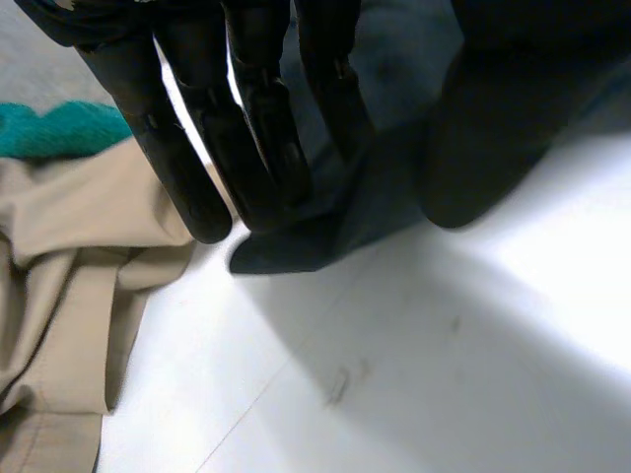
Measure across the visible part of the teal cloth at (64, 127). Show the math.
Physical span ≈ 3.9 cm
Opposite edges: (64, 103), (65, 158)
Apparent span = √((65 − 64)² + (158 − 103)²) = 55 px
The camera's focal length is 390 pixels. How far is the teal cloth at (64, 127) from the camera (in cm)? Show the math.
Depth = focal length × physical span / apparent span = 390 × 3.9 / 55 = 27.7 cm
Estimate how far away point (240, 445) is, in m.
0.205
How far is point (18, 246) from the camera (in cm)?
23.8
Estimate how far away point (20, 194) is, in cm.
24.5
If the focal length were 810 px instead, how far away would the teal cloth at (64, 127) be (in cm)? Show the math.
Depth = focal length × physical span / apparent span = 810 × 3.9 / 55 = 57.4 cm
